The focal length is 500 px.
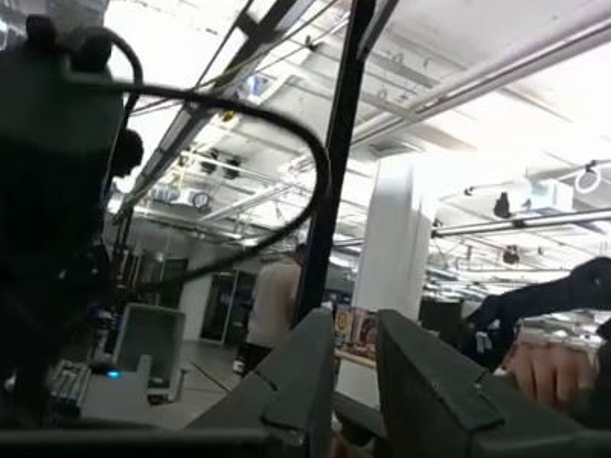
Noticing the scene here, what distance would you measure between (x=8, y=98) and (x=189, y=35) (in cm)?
312.9

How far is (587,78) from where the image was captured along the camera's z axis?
3.12 m

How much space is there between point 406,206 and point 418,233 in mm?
252

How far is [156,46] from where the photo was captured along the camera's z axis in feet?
10.65

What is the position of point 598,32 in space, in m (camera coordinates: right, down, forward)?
(1.541, -1.034, 2.588)

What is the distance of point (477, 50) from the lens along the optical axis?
10.220 feet

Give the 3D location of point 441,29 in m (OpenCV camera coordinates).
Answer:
(0.825, -1.209, 3.010)

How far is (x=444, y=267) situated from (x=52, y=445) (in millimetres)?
5498

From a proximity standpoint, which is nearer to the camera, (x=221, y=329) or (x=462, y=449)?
(x=462, y=449)

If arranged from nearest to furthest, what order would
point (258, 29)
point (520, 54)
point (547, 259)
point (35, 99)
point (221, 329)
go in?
point (35, 99)
point (258, 29)
point (520, 54)
point (221, 329)
point (547, 259)

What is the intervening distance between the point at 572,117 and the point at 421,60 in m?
1.24

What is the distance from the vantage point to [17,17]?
3.21m

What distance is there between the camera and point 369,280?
412.2 centimetres

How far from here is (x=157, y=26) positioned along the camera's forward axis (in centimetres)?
303.4

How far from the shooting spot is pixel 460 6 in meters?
2.79

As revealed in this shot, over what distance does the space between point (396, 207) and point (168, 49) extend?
2155 mm

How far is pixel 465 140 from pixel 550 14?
5.256ft

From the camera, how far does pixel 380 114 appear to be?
12.759 feet

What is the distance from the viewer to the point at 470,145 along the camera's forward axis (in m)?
4.30

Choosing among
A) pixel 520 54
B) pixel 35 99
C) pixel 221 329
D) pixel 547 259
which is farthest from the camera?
pixel 547 259

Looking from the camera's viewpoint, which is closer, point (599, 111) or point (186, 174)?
point (599, 111)

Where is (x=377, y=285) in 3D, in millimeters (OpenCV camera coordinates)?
(597, 470, 4085)

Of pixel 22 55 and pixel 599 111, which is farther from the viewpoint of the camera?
pixel 599 111
